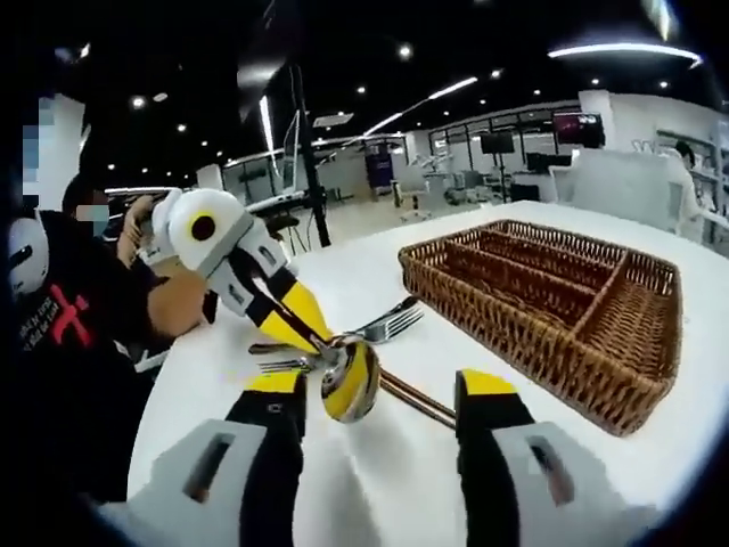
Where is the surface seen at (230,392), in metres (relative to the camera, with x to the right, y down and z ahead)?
(-0.144, 0.124, 0.181)

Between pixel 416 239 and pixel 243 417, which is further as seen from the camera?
pixel 416 239

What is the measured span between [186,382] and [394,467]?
0.795 ft

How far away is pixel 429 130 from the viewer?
201.39 inches

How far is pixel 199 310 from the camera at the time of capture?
308mm

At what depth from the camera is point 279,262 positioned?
190 mm

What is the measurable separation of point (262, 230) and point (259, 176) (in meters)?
5.615

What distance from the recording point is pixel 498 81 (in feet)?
10.340

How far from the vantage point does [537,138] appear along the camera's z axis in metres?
3.711

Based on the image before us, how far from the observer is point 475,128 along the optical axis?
471.1 cm

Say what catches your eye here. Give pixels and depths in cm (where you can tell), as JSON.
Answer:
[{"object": "wicker divided basket", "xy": [547, 300], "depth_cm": 20.6}, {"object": "spoon bowl", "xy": [349, 382], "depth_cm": 10.6}, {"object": "white table", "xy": [376, 480]}, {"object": "brown-handled utensil", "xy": [417, 399], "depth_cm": 16.5}, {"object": "black shirt", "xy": [57, 332]}]

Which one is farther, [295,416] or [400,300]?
[400,300]

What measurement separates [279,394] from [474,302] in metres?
0.177

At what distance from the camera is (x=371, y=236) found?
2.141 feet

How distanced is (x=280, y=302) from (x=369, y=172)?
18.250ft

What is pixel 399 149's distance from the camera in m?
5.238

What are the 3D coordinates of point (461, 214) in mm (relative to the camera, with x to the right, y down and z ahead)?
(269, -163, 723)

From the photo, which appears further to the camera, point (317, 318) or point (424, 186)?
point (424, 186)
